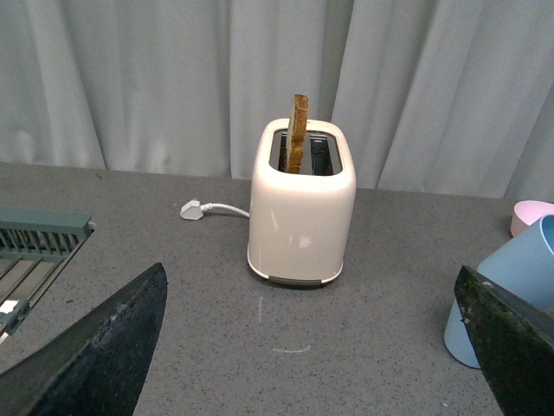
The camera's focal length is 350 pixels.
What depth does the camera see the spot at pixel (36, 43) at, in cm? about 59 centimetres
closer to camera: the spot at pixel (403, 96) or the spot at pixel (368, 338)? the spot at pixel (368, 338)
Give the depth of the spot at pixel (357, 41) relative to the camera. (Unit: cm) about 56 centimetres
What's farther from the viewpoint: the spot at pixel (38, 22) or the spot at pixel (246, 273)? the spot at pixel (38, 22)
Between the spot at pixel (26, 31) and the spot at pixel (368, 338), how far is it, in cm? about 74 centimetres
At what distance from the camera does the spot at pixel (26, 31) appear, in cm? about 59 centimetres
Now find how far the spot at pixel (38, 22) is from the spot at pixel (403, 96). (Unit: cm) about 64 centimetres
